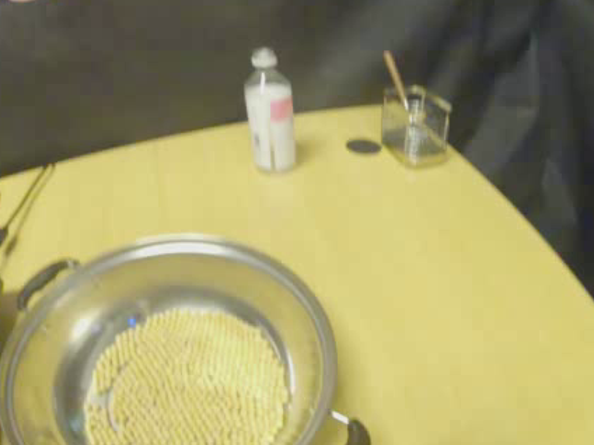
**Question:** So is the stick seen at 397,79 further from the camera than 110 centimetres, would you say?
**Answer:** nope

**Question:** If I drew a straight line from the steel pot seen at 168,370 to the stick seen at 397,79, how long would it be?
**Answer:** roughly 54.5 centimetres

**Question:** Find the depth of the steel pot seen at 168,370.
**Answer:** roughly 36.9 centimetres

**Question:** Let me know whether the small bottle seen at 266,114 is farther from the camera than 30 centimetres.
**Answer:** yep

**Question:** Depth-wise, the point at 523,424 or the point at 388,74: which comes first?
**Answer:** the point at 523,424

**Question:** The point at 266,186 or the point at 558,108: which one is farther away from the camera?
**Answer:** the point at 558,108

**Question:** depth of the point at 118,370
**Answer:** roughly 36.8 centimetres

